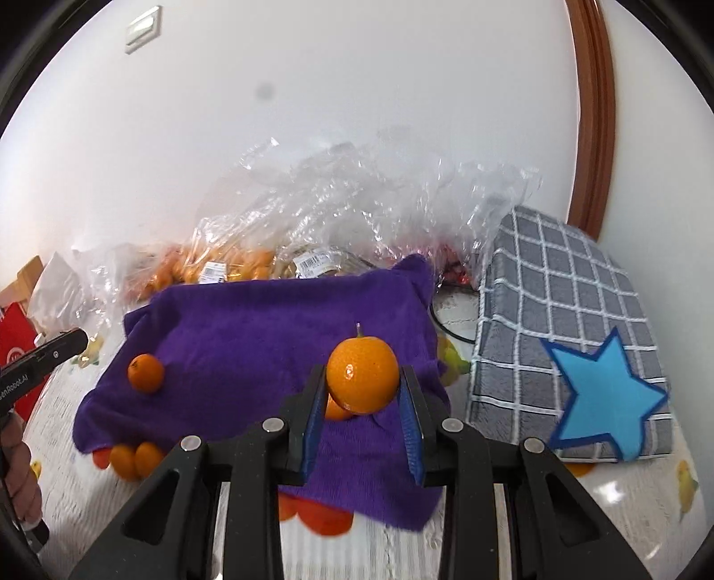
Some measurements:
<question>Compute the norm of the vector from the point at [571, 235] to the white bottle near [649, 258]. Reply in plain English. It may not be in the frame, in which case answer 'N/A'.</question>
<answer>N/A</answer>
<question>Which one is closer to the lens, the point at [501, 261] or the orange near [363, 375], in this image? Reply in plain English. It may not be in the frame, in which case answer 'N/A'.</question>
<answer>When the point at [501, 261] and the orange near [363, 375] are compared by distance to the camera, the closer is the orange near [363, 375].</answer>
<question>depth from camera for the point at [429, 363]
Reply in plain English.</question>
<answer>Measured from the camera, the point at [429, 363] is 18.4cm away.</answer>
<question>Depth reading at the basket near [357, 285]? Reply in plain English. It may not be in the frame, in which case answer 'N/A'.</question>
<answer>N/A</answer>
